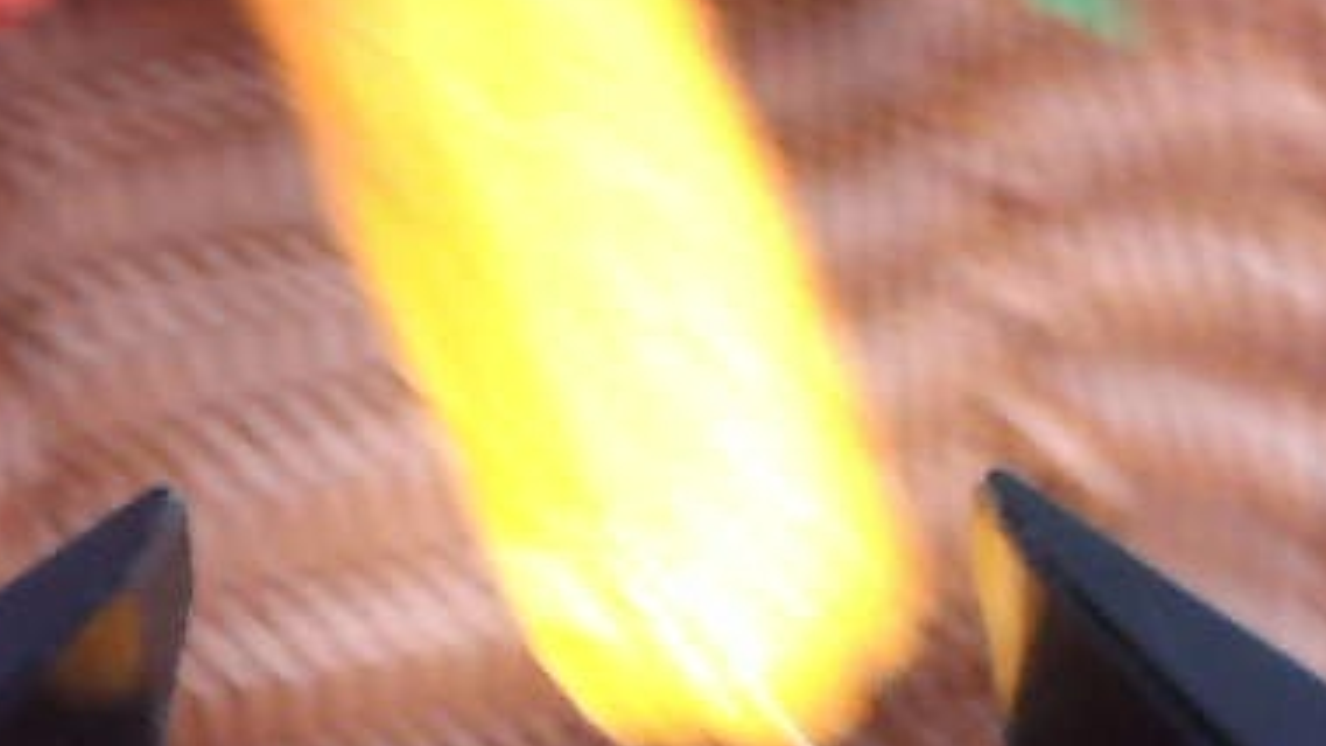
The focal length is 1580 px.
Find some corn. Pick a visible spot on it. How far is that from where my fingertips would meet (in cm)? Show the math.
Where the fingertips would meet: at (598, 523), depth ≈ 12.3 cm
Corn: at (547, 173), depth ≈ 16.7 cm
Ahead = object depth − fingertip depth = 16.7 − 12.3 = 4.4 cm
Right of the fingertips ≈ -0.5 cm
Down from the fingertips ≈ -2.6 cm
Total distance = √(ahead² + right² + down²) = √(4.4² + (-0.5)² + (-2.6)²) = 5.1 cm
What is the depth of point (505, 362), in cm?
16.6
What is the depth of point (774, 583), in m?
0.163
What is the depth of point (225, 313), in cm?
20.8
